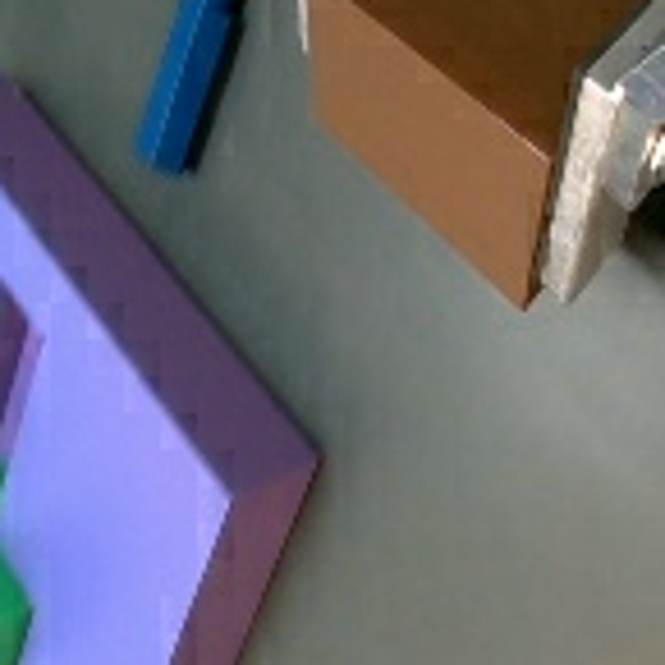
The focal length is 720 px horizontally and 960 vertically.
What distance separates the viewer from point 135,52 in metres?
0.327

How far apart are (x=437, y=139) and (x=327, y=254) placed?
0.448 feet

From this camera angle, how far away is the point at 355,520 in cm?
27.6

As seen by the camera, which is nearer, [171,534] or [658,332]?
[658,332]

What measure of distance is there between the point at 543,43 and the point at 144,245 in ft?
0.729

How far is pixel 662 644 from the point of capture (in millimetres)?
214

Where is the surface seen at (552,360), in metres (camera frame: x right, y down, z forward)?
(0.071, 0.007, 0.227)

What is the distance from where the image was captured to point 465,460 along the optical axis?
24.8cm

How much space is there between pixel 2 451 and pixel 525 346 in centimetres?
24.4

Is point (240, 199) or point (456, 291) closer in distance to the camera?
point (456, 291)

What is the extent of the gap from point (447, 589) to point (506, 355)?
2.65 inches

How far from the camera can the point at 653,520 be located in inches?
8.38

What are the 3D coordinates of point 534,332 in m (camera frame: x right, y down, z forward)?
(0.066, 0.000, 0.230)

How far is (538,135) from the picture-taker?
0.122 m

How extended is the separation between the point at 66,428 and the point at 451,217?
7.48 inches

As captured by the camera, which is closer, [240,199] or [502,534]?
[502,534]

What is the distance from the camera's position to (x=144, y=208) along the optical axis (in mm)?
331

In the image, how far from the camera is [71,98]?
35.5cm

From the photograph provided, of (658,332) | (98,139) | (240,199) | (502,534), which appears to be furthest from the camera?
(98,139)

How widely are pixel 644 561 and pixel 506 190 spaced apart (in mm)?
129

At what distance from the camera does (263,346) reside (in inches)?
11.66

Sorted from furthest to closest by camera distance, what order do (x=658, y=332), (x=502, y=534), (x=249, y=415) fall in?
(x=249, y=415) → (x=502, y=534) → (x=658, y=332)

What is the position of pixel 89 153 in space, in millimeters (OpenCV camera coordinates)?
(-114, -64, 350)
